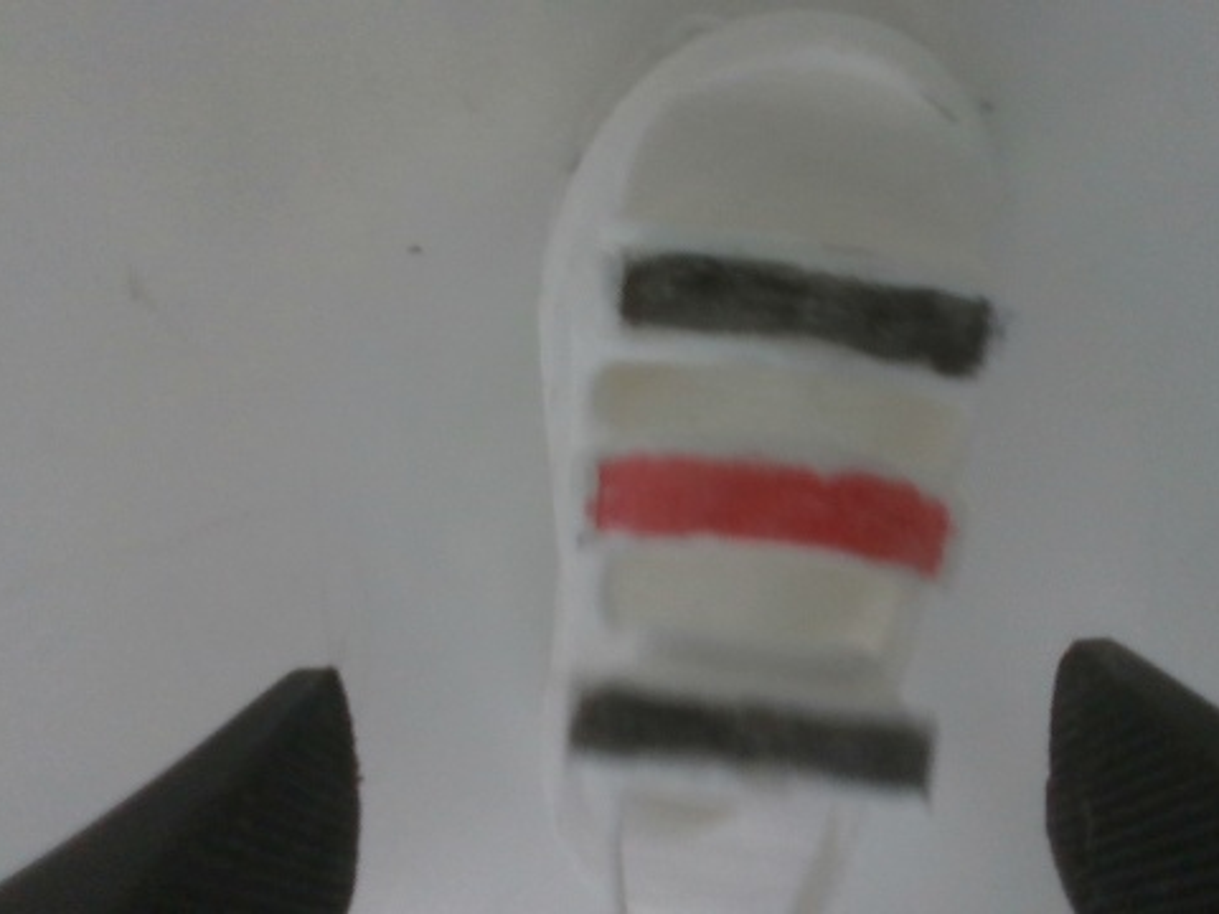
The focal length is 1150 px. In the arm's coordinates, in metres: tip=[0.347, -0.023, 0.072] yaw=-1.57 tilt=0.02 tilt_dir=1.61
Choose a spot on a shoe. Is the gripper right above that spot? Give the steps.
Shoe: at (768, 483)
Spot straight below the gripper: (722, 699)
Error right in the picture: about 0.005 m
Error up in the picture: about 0.023 m
Picture right, in the arm's axes = (cos(yaw), sin(yaw)) = (cos(-1.57), sin(-1.57)) = (0.001, -1.000)
Picture up, in the arm's axes = (-sin(yaw), cos(yaw)) = (1.000, 0.001)
Move = error right * picture right + error up * picture up = 0.005 * (0.001, -1.000) + 0.023 * (1.000, 0.001) = (0.023, -0.005) m
Goal = tip + move = (0.347, -0.023) + (0.023, -0.005) = (0.370, -0.028) m
Distance to move = sqrt(0.023^2 + (-0.005)^2) = 0.024 m
Lined up (within 0.02 m)? 0.024 >= 0.02, so no
